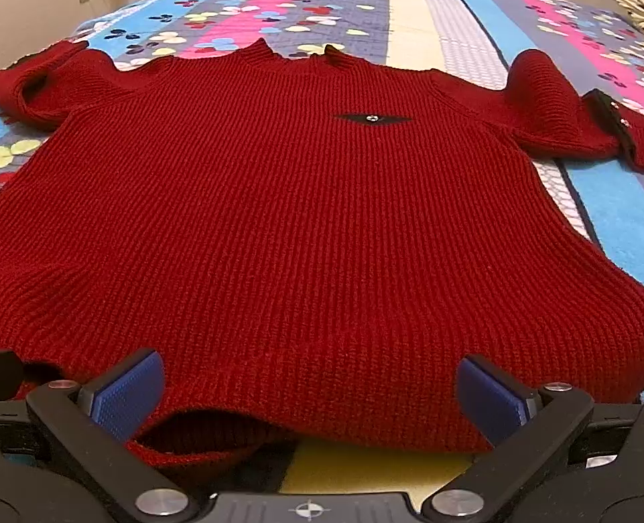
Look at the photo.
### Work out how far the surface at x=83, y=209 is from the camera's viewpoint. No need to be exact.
0.36 m.

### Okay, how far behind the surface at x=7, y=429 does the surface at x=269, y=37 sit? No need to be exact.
0.71 m.

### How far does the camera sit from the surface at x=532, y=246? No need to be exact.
0.35 m.

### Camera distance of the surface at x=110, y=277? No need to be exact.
0.30 m.

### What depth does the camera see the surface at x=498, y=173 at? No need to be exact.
0.44 m.

